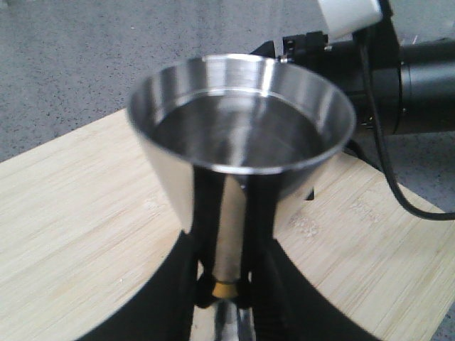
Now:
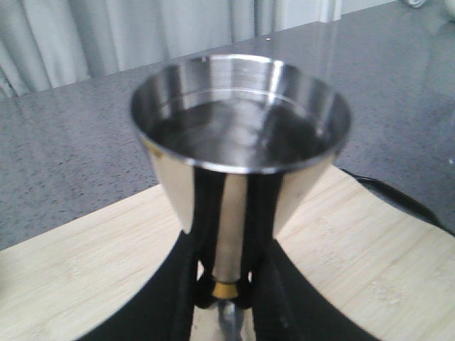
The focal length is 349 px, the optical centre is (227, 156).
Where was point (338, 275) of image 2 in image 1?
hidden
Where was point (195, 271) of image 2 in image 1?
on the gripper
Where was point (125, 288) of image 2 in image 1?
[42, 238]
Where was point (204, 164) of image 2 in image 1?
moved
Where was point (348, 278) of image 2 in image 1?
hidden
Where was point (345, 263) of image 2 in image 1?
hidden
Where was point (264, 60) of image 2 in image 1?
moved
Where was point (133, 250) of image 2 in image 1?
[51, 199]
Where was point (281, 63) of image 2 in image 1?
moved
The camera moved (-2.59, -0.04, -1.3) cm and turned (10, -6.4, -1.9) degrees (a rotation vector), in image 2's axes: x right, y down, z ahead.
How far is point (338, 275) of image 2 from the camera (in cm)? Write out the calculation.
Match in image 1: hidden, so can't triangulate
Estimated depth ~ 23.9 cm
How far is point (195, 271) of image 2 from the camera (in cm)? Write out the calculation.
Match in image 1: it moves with the camera, so can't triangulate
Estimated depth ~ 8.7 cm
